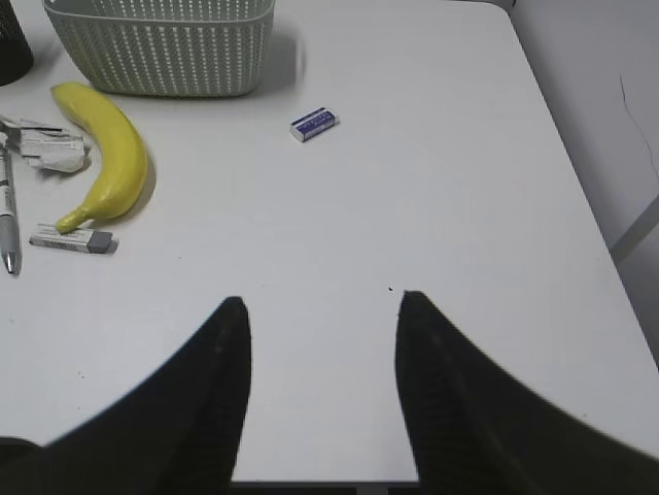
Depth to the point at (x=392, y=175), please. Give it in centimetres. Roughly is fine. Answer in a sentence.
The camera is 46 centimetres from the point at (x=392, y=175).

If I drew a straight line from the point at (x=177, y=309) to the point at (x=74, y=453), how long would it be (centimetres)? Roughly is fine. Answer in a sentence.
That's roughly 31 centimetres.

The point at (x=9, y=79) is how far from the camera (centimetres)? Roughly is fine. Tell me briefly.
Maybe 50 centimetres.

